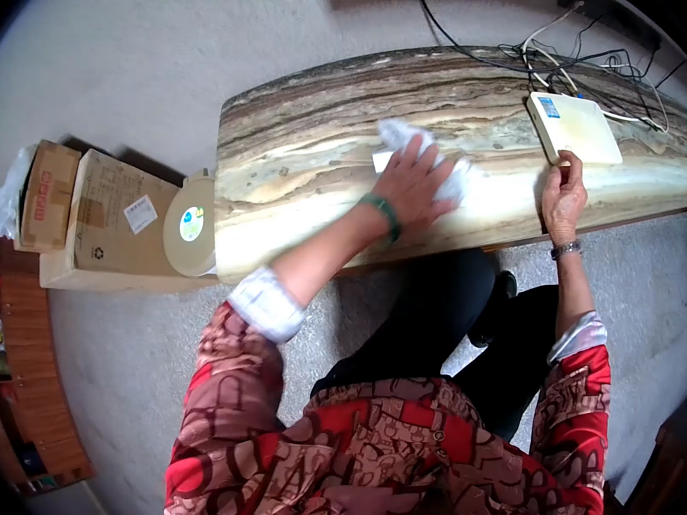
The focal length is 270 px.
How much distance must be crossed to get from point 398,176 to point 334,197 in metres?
0.106

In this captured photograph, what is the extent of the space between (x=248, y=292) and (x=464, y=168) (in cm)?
31.6

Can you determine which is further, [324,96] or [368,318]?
[368,318]

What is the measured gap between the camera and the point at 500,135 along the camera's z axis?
0.336 meters

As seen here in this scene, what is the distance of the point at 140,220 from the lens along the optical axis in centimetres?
54.9

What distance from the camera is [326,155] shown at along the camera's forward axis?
0.392 meters

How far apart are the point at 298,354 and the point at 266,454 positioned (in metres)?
0.720

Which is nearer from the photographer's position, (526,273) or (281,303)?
(281,303)

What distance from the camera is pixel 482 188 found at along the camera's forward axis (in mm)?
333

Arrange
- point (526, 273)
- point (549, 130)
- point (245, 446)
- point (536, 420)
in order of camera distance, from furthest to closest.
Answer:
point (526, 273) > point (549, 130) > point (536, 420) > point (245, 446)

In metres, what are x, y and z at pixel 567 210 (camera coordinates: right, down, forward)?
(0.298, -0.062, 0.255)

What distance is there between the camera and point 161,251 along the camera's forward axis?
2.031 feet

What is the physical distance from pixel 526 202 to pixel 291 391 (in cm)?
87.4

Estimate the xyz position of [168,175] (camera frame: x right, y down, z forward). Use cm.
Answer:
(-50.5, -23.8, 61.8)

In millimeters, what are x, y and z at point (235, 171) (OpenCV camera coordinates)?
(-193, -153, 427)

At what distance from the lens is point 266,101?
1.413 feet

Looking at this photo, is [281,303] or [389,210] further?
[389,210]

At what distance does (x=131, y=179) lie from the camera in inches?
20.01

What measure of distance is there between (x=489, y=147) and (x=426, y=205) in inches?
6.49

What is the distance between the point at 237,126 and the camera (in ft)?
1.437

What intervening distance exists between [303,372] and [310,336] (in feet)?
0.433

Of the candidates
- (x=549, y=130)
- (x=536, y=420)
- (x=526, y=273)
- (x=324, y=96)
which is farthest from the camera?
(x=526, y=273)

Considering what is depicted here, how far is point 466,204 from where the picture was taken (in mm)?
336
